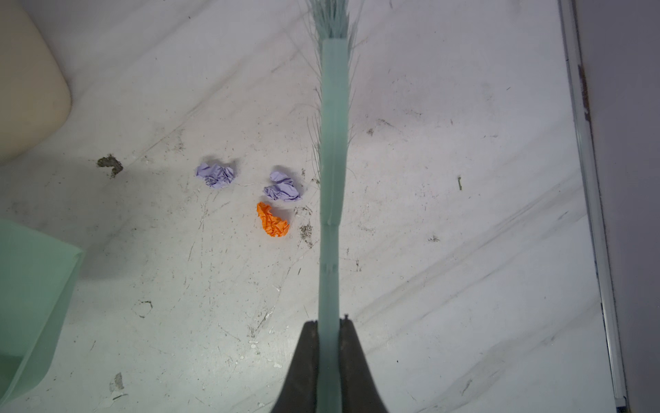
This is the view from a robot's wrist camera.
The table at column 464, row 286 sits 0.282 meters from the camera.
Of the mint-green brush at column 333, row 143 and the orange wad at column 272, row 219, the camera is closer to the mint-green brush.
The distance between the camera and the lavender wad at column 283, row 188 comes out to 0.285 meters.
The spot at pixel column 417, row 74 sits 0.291 meters from the camera.
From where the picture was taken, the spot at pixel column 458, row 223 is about 0.285 meters away.
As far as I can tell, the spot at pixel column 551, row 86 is 0.291 meters from the camera.
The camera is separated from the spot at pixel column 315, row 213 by 0.285 meters.
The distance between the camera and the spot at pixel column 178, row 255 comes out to 0.283 meters.
